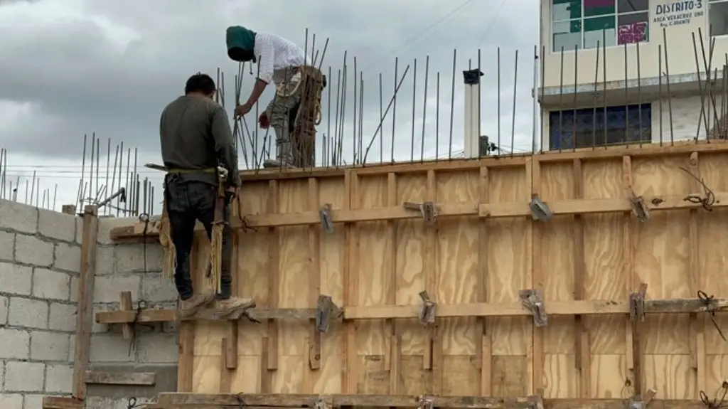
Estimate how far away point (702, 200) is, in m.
6.871
